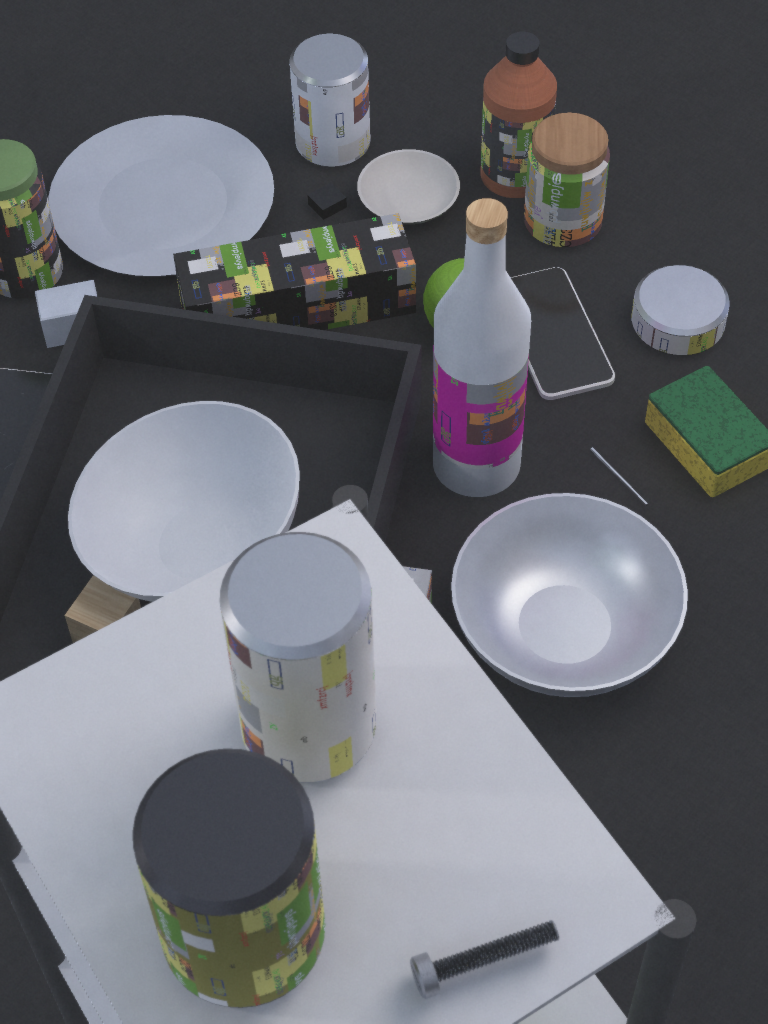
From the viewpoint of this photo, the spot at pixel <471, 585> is 1.47 meters away.
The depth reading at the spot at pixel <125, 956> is 0.82 meters.
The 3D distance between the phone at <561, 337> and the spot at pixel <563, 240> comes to 0.11 meters.
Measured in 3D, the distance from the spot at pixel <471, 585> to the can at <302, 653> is 0.70 meters.
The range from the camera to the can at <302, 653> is 0.77 meters.
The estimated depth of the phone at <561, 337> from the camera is 1.64 meters.
